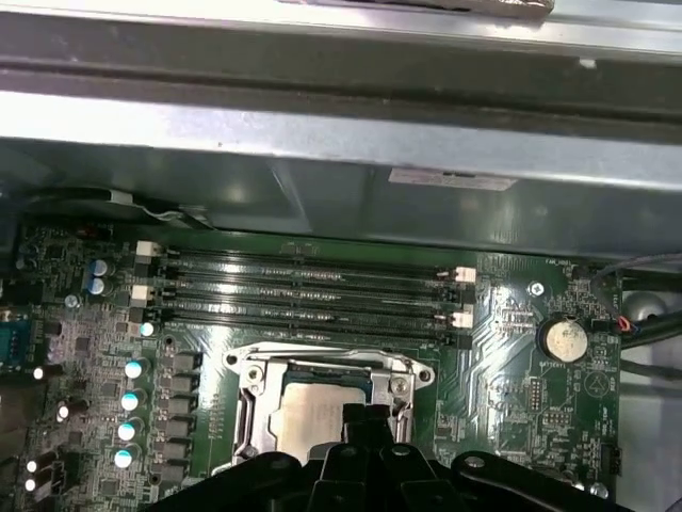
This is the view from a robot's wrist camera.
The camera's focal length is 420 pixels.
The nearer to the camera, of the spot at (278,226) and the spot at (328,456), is the spot at (328,456).
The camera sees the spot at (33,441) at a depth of 20 centimetres.
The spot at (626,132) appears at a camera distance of 6 centimetres.
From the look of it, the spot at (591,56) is 6 centimetres from the camera.
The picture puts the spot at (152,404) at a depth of 20 centimetres.
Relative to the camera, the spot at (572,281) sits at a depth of 21 centimetres.
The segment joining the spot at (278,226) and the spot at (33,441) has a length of 16 centimetres.
